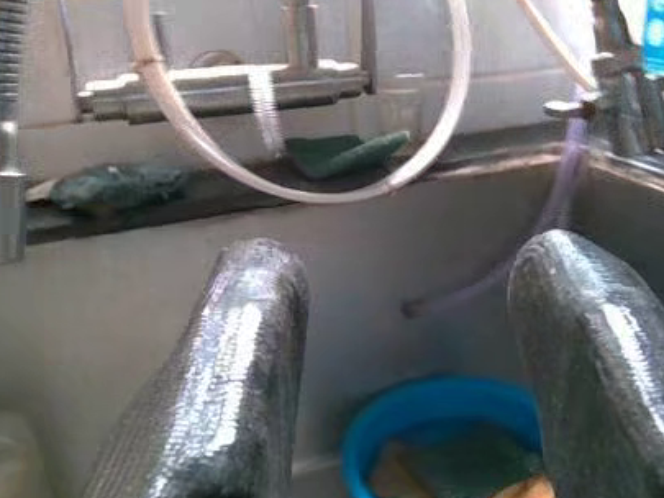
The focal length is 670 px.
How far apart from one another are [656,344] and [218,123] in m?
0.378

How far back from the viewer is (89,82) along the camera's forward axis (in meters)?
0.391

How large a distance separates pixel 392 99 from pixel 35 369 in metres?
0.286

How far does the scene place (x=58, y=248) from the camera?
38.0 cm

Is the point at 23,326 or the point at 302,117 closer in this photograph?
the point at 23,326

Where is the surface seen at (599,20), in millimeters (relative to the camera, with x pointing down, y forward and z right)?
(-108, 297, 126)

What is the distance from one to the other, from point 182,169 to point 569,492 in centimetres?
36.7

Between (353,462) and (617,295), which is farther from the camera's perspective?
(353,462)

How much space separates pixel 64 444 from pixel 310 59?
28.7cm

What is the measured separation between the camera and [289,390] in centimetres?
7.8

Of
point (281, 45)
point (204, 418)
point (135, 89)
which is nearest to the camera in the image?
point (204, 418)

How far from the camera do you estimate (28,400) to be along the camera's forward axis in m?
0.400

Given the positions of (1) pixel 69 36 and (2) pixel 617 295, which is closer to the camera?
(2) pixel 617 295

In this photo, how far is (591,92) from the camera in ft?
0.999

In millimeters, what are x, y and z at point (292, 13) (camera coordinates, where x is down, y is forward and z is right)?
(-146, 399, -24)

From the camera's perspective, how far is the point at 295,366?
84 mm

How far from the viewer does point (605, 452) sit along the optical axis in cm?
6.6

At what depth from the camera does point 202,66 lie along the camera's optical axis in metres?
0.431

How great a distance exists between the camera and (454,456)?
461 mm

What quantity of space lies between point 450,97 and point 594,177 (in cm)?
11.8

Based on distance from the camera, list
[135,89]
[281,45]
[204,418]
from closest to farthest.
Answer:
[204,418] → [135,89] → [281,45]

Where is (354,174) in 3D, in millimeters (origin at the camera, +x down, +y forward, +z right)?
(-50, 429, 15)

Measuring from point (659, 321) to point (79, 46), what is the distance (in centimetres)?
39.4
